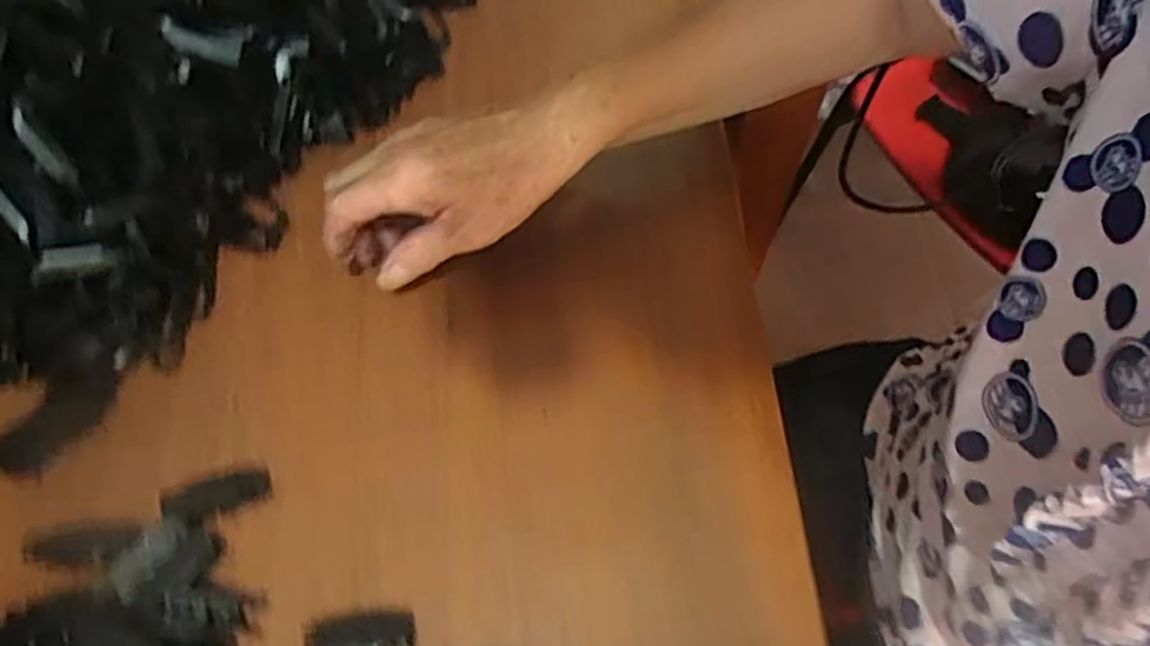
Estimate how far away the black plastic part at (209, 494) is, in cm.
38.2
